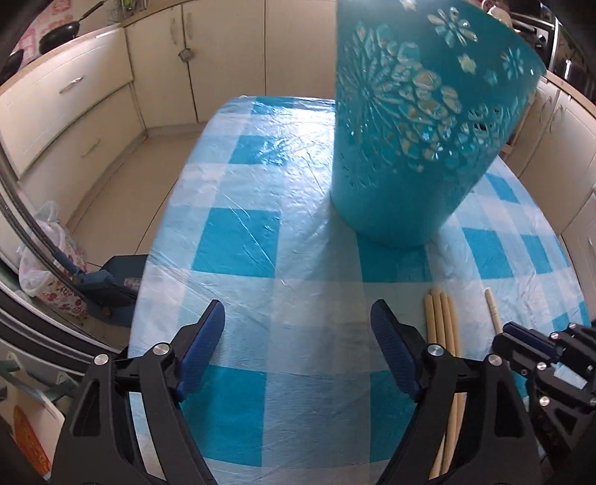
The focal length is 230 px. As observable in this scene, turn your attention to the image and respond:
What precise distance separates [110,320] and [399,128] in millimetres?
679

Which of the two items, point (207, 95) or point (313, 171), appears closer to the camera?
point (313, 171)

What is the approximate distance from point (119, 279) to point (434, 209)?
2.556 feet

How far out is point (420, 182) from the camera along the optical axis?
10.3cm

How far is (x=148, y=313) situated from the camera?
116mm

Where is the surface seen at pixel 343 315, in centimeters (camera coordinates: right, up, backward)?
(2.8, -4.2, -12.7)

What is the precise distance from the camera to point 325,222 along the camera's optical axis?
166mm

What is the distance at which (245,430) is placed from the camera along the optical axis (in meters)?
0.085

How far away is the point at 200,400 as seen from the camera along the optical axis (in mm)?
91

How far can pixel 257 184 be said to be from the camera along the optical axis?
185 mm

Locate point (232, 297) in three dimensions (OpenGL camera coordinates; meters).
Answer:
(-0.038, -0.032, -0.129)

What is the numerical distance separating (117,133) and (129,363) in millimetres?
1255

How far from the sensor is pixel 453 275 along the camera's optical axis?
0.143 metres

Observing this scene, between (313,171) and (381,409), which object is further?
(313,171)

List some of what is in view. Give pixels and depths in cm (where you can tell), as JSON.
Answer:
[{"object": "teal cut-out holder", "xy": [413, 123], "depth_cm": 8.0}, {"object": "floral bag", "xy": [49, 278]}]

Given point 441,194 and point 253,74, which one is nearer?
point 441,194

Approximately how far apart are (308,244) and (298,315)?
0.164 ft

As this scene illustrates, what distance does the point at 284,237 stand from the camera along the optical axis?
0.513ft
